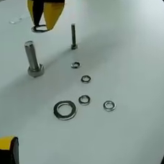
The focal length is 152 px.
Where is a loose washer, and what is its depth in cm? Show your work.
Pixel: (64, 110)
Opposite edges: (53, 110), (76, 110)
Apparent span = 76 - 53 = 23 px
Physical span ≈ 3.6 cm
Distance = focal length · physical span / apparent span = 152 · 3.6 / 23 = 23.8 cm
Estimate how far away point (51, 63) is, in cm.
31.6
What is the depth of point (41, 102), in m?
0.236
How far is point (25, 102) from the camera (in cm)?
23.4
